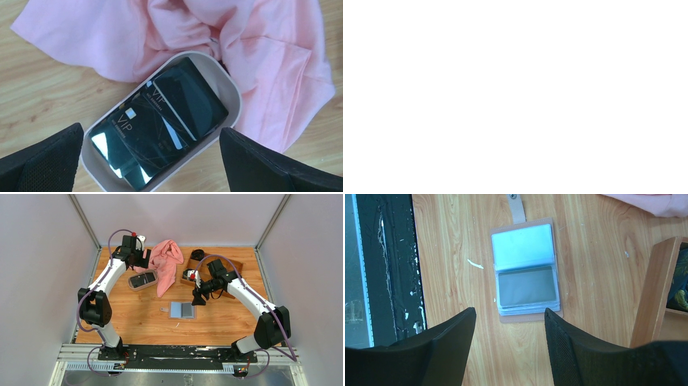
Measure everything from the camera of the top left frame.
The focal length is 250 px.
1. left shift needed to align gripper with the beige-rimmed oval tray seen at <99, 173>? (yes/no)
yes
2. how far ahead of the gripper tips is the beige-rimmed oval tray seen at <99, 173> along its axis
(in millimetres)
35 millimetres
